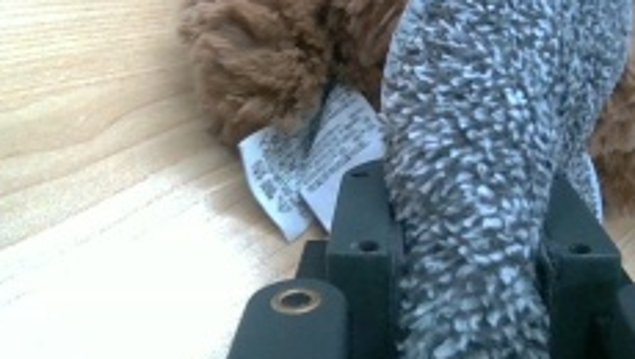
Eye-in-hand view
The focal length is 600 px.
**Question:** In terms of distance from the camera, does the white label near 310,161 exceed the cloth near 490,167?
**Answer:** Yes

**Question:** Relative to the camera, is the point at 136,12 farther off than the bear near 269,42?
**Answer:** Yes

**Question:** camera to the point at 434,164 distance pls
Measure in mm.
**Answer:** 91

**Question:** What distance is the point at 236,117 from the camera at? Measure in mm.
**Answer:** 192

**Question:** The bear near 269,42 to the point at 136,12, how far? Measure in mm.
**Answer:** 67

